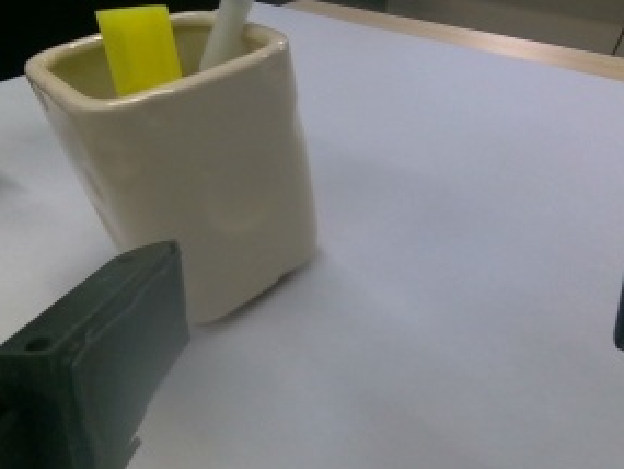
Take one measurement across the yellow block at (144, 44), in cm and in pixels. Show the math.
Actual size ≈ 2.4 cm
Edges: (105, 55), (173, 37)
Apparent size = √((173 - 105)² + (55 - 37)²) = 70 px
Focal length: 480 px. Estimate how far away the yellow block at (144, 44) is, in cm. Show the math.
Depth = focal length · actual size / apparent size = 480 · 2.4 / 70 = 16.5 cm
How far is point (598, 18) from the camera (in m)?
1.299
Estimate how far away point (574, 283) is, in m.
0.214
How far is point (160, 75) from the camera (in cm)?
17.0
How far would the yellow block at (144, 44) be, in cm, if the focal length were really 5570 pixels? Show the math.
Depth = focal length · actual size / apparent size = 5570 · 2.4 / 70 = 191.0 cm
